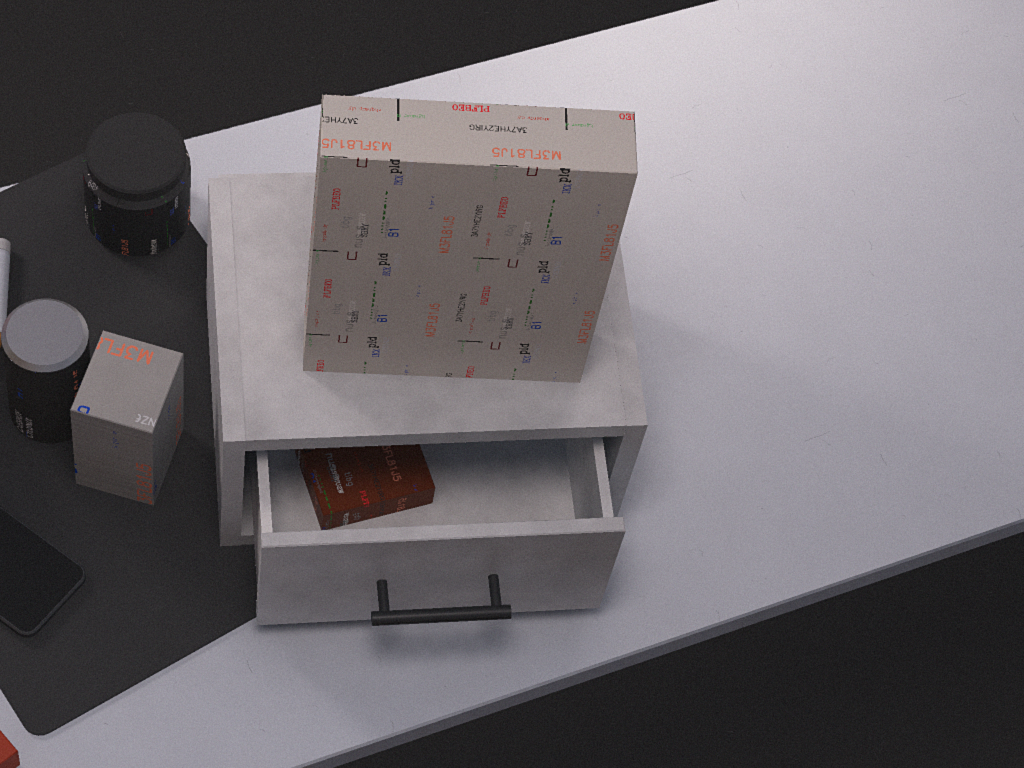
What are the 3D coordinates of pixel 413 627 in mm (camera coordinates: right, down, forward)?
(-77, 191, 1943)

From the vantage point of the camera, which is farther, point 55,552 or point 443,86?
point 443,86

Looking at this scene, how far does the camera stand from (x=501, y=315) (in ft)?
5.847

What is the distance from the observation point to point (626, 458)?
1900 millimetres

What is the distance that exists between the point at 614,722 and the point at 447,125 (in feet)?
3.982

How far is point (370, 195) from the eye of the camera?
164.8cm

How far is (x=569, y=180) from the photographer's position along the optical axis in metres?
1.637

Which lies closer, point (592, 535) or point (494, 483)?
point (592, 535)

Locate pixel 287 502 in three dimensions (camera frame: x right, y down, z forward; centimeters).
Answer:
(-17.7, 9.4, 196.1)

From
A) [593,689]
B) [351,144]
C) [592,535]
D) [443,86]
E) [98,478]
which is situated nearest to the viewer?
[351,144]

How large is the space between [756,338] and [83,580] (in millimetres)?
605

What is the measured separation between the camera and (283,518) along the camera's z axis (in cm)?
195.4

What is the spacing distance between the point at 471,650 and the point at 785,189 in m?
0.535

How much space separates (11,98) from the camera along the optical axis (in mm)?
3029

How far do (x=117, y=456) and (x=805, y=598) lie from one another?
1.842ft

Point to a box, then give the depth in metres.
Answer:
(128, 417), 1.869 metres

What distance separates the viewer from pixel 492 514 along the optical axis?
197.7cm

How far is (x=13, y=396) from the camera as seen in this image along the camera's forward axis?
1.937 meters
